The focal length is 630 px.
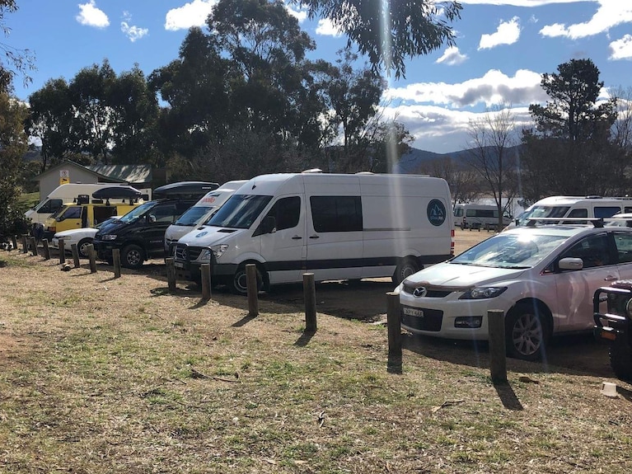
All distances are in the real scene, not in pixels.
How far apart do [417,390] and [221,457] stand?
2159 mm

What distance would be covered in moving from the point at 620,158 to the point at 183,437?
42172 mm

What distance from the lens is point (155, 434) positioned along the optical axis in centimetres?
445

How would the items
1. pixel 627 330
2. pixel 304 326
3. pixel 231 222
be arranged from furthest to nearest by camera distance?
pixel 231 222
pixel 304 326
pixel 627 330

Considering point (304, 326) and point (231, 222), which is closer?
point (304, 326)

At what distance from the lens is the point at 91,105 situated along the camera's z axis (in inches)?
2415

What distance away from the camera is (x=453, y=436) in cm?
449

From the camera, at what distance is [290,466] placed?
13.1 ft

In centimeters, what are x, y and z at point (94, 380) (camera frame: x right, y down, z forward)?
(-201, 130, 567)

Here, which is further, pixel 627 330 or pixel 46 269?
pixel 46 269

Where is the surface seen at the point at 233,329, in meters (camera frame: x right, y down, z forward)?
(-1.11, 1.24, 8.43)

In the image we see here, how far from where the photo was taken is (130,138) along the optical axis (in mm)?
60714

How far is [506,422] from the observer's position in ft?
15.7

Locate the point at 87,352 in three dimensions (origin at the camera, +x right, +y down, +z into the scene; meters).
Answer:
(-2.44, 1.23, 6.69)

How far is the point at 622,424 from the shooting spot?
4.85 metres

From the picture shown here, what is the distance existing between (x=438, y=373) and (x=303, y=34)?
4638 centimetres

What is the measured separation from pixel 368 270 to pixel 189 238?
3.82m

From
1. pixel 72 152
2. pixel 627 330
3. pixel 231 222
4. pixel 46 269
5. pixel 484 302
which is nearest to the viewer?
pixel 627 330

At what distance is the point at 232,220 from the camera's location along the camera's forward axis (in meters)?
12.6

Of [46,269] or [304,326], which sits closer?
[304,326]

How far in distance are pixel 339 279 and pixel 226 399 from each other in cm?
792

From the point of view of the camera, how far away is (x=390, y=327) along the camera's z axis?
7.11 metres

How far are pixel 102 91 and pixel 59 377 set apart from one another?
195 feet
